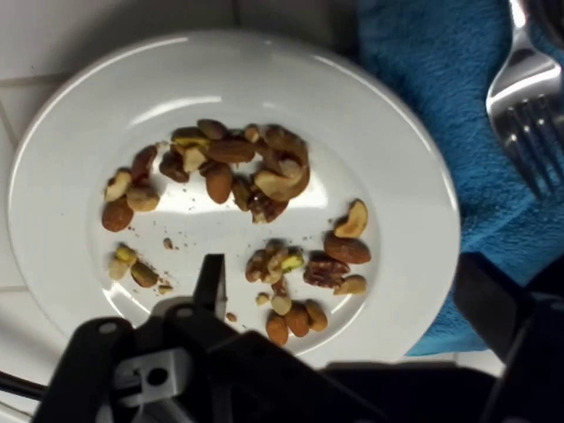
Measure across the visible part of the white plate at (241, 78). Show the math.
True span ~ 19.0 cm
Edge pixels: (14, 165), (458, 220)
Apparent span = sqrt((458 - 14)**2 + (220 - 165)**2) = 447 px
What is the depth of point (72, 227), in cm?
20.2
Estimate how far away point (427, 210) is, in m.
0.186
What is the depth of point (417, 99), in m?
0.173
